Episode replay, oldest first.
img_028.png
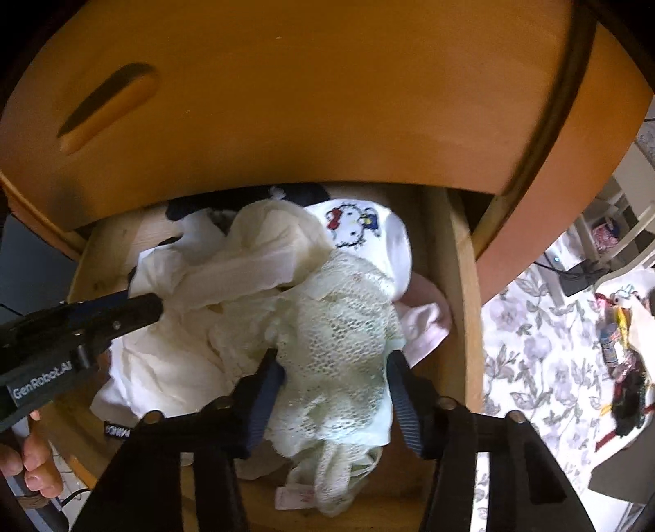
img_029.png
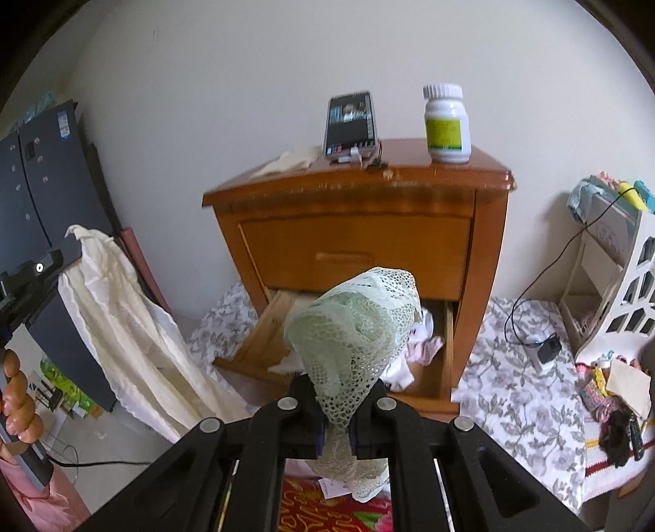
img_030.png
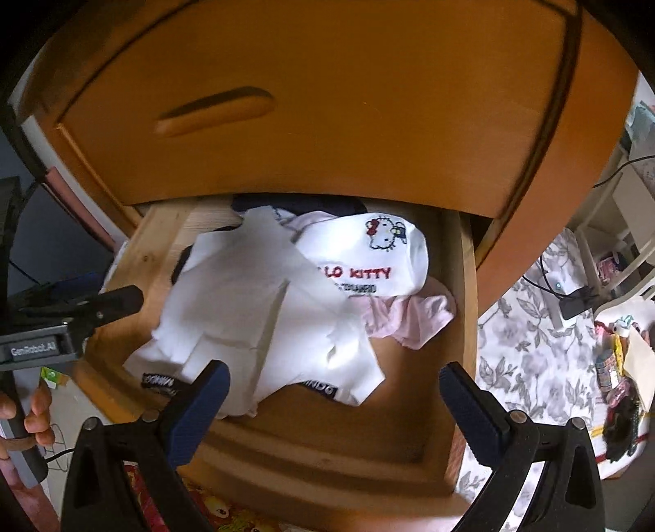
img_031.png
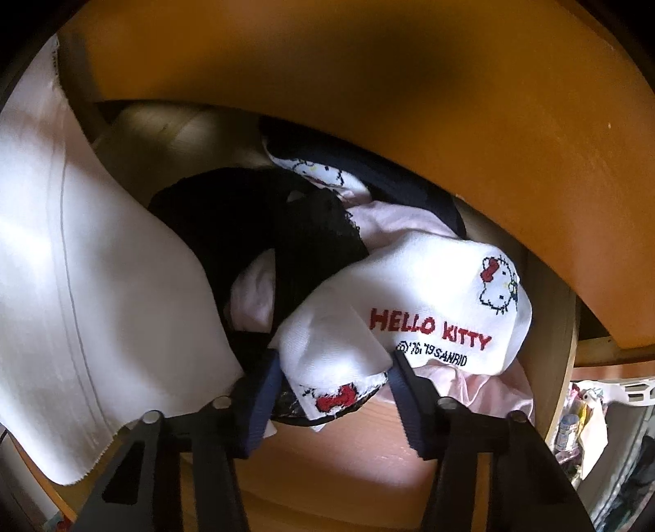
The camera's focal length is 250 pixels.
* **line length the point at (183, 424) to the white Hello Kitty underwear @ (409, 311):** 11.0 centimetres
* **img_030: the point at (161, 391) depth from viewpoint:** 15.3 centimetres
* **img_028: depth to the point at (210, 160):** 9.4 centimetres
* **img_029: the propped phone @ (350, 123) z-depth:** 31.9 centimetres
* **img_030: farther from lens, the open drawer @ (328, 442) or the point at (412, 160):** The open drawer @ (328, 442)
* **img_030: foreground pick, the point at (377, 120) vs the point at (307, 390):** The point at (377, 120)
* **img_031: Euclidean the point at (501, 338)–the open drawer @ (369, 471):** 12.1 centimetres
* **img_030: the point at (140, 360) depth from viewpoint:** 19.2 centimetres
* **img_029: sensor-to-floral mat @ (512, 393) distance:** 45.3 centimetres
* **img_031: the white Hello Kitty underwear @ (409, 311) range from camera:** 12.0 centimetres
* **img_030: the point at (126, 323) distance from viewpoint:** 22.8 centimetres
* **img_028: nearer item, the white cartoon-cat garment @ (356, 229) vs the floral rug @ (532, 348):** The white cartoon-cat garment
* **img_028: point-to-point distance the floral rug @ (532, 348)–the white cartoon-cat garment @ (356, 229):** 36.1 centimetres
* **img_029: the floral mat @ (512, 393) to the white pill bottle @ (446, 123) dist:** 58.6 centimetres
